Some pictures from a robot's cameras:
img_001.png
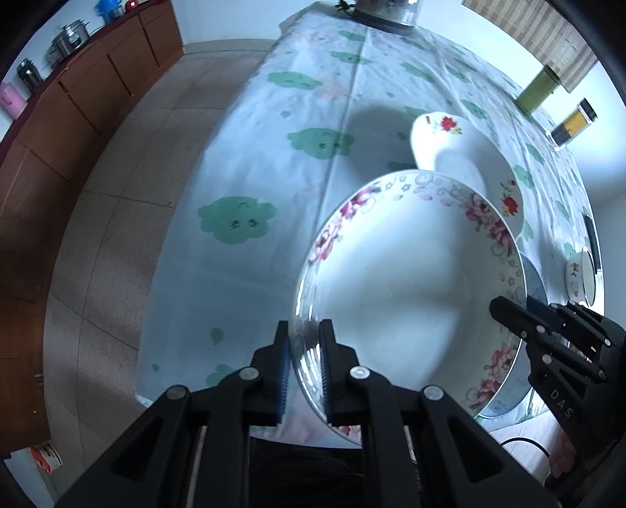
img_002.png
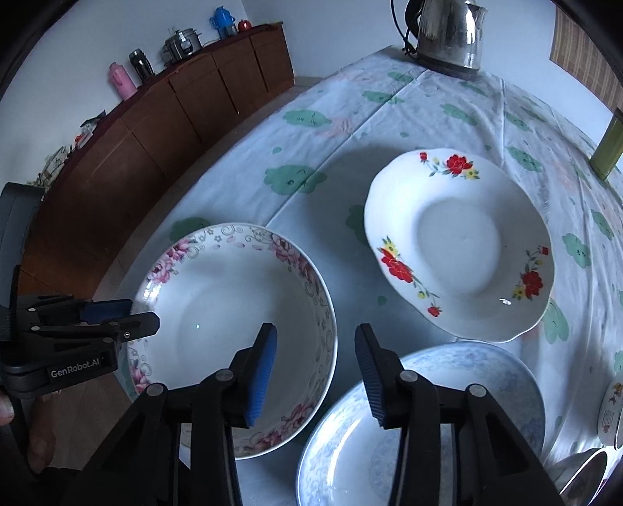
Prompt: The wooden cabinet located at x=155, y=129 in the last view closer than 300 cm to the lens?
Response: yes

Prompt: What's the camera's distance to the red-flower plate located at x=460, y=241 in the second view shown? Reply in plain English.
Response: The camera's distance to the red-flower plate located at x=460, y=241 in the second view shown comes out to 17.9 cm.

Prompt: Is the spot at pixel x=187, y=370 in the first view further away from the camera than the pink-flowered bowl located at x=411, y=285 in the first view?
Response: yes

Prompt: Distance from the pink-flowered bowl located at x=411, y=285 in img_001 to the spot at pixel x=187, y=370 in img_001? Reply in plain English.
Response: distance from the spot at pixel x=187, y=370 in img_001 to the pink-flowered bowl located at x=411, y=285 in img_001 is roughly 18.6 cm

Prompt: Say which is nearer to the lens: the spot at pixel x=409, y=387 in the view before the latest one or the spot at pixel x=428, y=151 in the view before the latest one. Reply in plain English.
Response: From the camera's viewpoint, the closer of the spot at pixel x=409, y=387 in the view before the latest one and the spot at pixel x=428, y=151 in the view before the latest one is the spot at pixel x=409, y=387 in the view before the latest one.

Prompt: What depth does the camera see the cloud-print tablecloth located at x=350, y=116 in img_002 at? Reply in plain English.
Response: The camera sees the cloud-print tablecloth located at x=350, y=116 in img_002 at a depth of 27.2 cm.

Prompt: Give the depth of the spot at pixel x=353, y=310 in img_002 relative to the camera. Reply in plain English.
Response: The camera's distance to the spot at pixel x=353, y=310 in img_002 comes out to 17.1 cm.

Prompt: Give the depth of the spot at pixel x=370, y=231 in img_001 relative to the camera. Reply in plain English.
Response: Measured from the camera, the spot at pixel x=370, y=231 in img_001 is 13.9 cm away.

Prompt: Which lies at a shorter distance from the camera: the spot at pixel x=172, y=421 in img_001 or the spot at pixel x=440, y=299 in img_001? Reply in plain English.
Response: Of the spot at pixel x=172, y=421 in img_001 and the spot at pixel x=440, y=299 in img_001, the camera is closer to the spot at pixel x=172, y=421 in img_001.

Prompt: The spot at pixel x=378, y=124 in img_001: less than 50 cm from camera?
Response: yes

